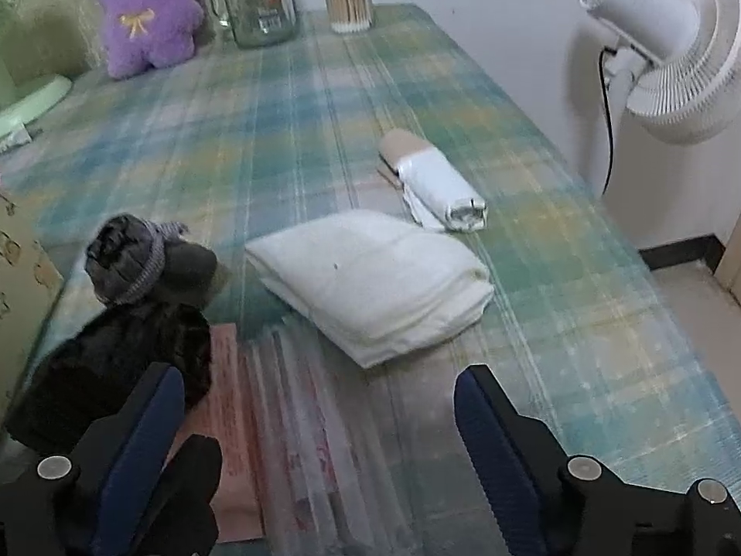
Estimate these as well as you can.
The 3D distance between the white cloth located at 388,288 and the dark cloth located at 83,381 comes to 12.0cm.
A gripper closing on the white cloth located at 388,288 needs an opening of about 7.3cm.
